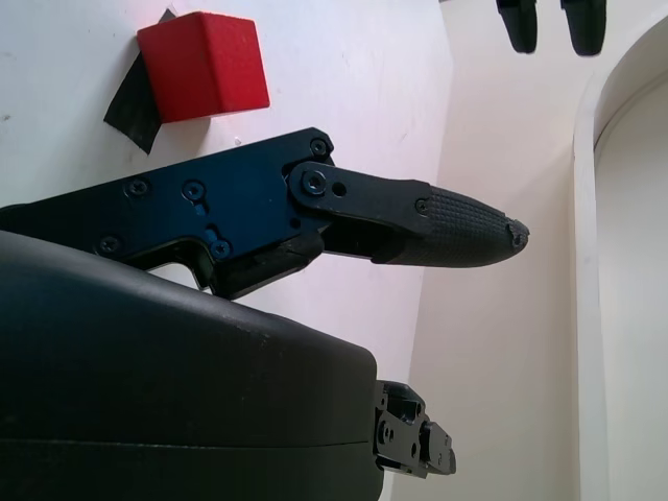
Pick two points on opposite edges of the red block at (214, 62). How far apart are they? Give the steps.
Real span ≈ 6.1 cm
Endpoints: (150, 75), (260, 54)
Span in the image = √((260 − 150)² + (75 − 54)²) = 112 px
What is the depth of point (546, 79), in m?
0.642
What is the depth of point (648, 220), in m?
0.502
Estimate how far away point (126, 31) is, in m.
0.208
